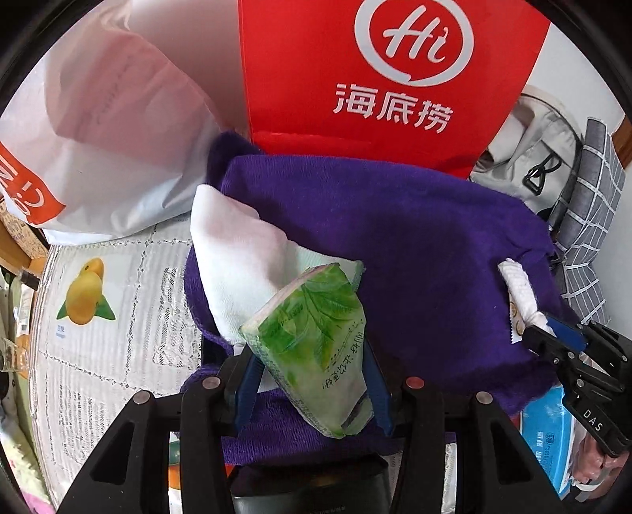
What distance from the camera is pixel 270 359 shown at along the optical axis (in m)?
0.087

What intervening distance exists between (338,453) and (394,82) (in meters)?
0.231

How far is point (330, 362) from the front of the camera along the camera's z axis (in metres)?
0.101

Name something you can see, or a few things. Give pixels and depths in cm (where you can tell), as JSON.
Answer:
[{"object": "red paper bag", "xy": [387, 79], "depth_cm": 12.2}, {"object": "green tissue pack", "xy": [312, 340], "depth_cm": 9.8}, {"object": "white sock", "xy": [237, 253], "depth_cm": 11.6}, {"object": "purple towel", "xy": [415, 245], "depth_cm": 19.4}, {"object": "blue tissue packet", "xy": [549, 431]}, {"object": "fruit-print tablecloth", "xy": [87, 316]}]

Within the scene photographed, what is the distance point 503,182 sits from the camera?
0.680 ft

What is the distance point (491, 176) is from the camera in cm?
21.9

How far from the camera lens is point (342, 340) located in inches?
4.17

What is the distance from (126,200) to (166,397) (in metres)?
0.142

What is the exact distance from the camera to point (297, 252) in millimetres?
152

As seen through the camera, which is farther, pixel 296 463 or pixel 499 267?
pixel 499 267

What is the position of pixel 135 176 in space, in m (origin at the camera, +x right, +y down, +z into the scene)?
(-0.117, -0.065, 0.120)

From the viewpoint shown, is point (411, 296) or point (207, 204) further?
point (411, 296)

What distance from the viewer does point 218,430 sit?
6.0 centimetres

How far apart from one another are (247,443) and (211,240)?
106 mm

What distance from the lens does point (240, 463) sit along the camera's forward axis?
0.093m

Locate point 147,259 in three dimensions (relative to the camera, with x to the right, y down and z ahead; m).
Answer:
(-0.137, -0.013, 0.170)

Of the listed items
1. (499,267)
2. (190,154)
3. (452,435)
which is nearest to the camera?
(452,435)

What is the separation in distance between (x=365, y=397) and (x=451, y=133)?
0.695 ft
